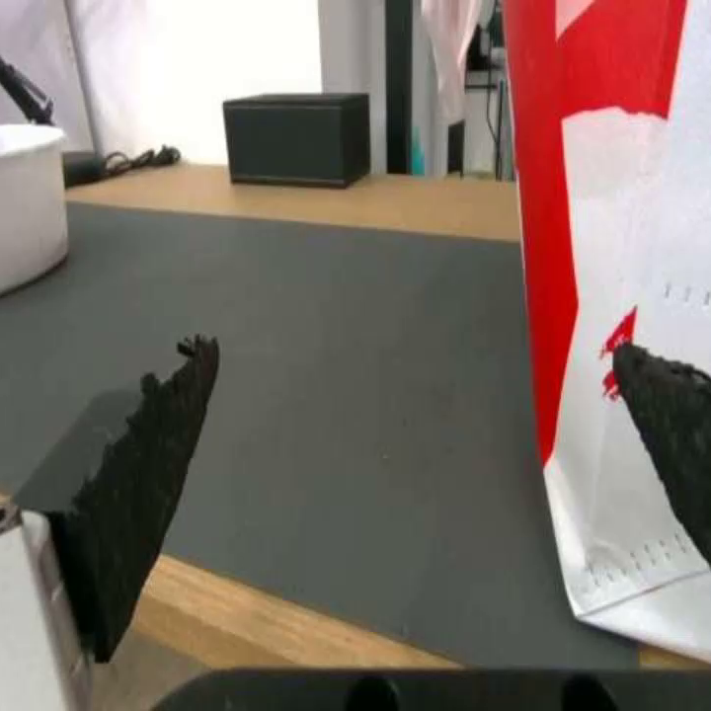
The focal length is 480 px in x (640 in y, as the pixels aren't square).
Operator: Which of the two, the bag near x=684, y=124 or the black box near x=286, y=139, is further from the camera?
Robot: black box
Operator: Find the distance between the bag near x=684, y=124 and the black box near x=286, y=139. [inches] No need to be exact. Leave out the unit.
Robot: 26
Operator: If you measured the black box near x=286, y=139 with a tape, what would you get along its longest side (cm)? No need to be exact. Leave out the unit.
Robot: 23
